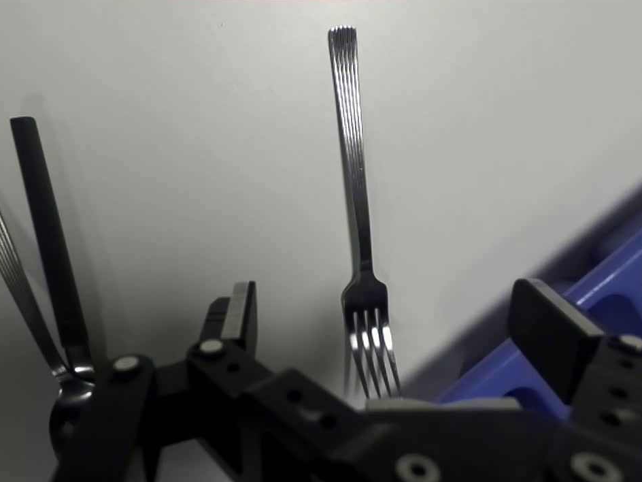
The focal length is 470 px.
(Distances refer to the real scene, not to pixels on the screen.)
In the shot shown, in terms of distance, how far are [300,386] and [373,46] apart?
199 millimetres

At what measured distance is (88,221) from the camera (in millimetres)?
226

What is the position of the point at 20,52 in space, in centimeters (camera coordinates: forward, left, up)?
(20.4, 13.8, 8.6)

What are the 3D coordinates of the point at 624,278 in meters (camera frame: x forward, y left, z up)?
(0.251, -0.156, -0.019)

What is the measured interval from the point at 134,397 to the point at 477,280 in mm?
230

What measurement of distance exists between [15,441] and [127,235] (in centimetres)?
12.8

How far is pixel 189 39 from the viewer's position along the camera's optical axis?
0.721 ft

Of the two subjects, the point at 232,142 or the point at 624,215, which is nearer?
the point at 232,142

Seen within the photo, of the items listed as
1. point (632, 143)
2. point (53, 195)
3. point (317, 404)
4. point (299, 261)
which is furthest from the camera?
point (632, 143)

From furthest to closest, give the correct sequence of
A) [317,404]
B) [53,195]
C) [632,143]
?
[632,143]
[53,195]
[317,404]

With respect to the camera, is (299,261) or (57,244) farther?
(299,261)

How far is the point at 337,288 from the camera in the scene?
0.263 meters

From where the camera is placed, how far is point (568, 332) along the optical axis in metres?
0.131

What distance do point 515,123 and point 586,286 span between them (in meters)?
0.095

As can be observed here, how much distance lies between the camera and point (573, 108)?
27.4 cm

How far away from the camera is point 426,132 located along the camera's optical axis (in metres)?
0.257

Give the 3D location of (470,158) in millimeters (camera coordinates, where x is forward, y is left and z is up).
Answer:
(266, -83, 46)

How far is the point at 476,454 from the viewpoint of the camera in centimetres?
8.1

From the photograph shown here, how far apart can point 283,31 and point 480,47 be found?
10.6 cm

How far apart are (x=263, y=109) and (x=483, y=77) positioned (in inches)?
4.75

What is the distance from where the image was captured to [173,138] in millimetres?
227

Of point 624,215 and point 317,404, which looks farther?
point 624,215

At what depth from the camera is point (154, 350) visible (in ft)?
0.810
